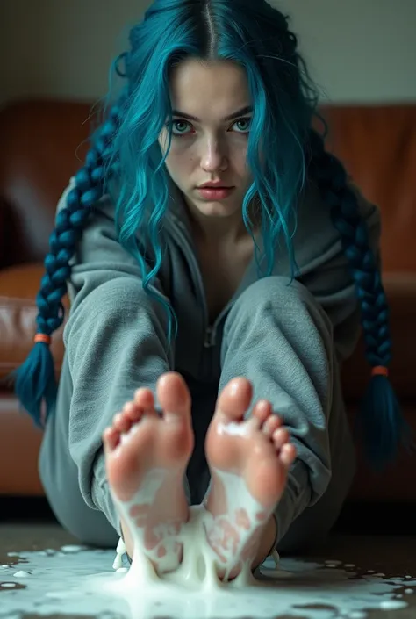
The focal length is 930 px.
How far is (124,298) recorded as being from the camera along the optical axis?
102cm

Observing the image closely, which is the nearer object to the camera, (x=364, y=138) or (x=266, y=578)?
(x=266, y=578)

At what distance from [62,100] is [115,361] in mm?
1387

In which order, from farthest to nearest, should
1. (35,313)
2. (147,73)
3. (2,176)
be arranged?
(2,176)
(35,313)
(147,73)

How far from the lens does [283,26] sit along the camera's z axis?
1150 millimetres

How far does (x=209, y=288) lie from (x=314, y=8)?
4.73 ft

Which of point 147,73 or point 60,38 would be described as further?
point 60,38

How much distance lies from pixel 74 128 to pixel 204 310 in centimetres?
106

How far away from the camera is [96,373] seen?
0.98 metres

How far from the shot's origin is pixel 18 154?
2.10 meters

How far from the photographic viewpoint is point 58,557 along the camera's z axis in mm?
1145

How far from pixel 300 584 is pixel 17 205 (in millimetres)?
1317

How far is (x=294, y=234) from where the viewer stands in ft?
3.95

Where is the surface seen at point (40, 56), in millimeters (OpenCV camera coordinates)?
(-443, -670, 2455)

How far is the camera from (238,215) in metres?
1.23

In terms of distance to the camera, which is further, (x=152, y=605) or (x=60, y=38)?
(x=60, y=38)

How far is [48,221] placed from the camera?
6.69 feet

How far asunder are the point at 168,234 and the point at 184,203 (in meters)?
0.05

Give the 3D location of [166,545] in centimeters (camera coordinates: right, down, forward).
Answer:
(-4, 22, 85)

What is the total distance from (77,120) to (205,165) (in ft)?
3.79

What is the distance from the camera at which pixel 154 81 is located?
3.52 feet

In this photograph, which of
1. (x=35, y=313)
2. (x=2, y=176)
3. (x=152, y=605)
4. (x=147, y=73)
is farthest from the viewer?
(x=2, y=176)

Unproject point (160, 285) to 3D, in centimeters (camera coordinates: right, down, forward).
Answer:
(-6, -3, 115)
